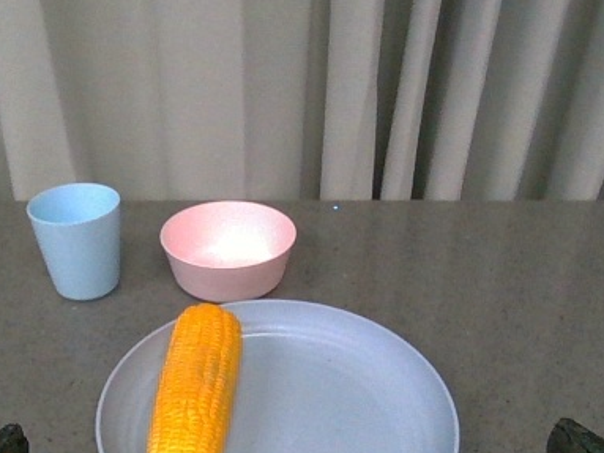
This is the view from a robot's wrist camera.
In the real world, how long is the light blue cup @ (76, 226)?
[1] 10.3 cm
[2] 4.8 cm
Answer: [1]
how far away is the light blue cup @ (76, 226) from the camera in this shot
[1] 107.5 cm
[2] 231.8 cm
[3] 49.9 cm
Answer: [3]
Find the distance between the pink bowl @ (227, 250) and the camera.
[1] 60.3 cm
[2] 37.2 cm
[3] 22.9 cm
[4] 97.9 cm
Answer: [1]
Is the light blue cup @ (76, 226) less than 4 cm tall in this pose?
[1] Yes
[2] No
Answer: [2]
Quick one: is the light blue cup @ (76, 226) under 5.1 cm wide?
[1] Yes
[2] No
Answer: [2]
